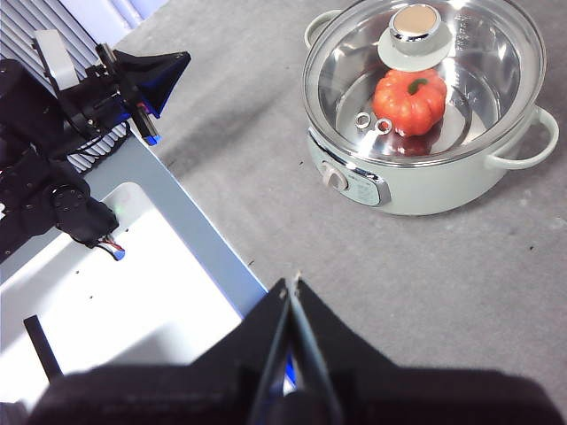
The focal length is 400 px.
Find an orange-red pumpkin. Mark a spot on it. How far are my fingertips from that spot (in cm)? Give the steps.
Where the fingertips would meet: pixel (290, 288), depth ≈ 13.4 cm
Orange-red pumpkin: pixel (410, 98), depth ≈ 43.2 cm
Ahead = object depth − fingertip depth = 43.2 − 13.4 = 29.8 cm
Right of the fingertips ≈ 13.0 cm
Down from the fingertips ≈ -14.7 cm
Total distance = √(ahead² + right² + down²) = √(29.8² + 13.0² + (-14.7)²) = 35.7 cm
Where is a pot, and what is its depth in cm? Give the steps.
Pixel: (442, 177)
Opposite edges: (305, 108), (542, 108)
Size in pixels = 542 − 305 = 237 px
True size ≈ 23.0 cm
Distance = focal length × true size / size in pixels = 400 × 23.0 / 237 = 38.8 cm
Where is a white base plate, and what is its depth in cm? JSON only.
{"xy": [106, 291], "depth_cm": 56.0}
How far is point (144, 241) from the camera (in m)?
0.580
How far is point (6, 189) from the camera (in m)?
0.424
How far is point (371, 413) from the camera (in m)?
0.053
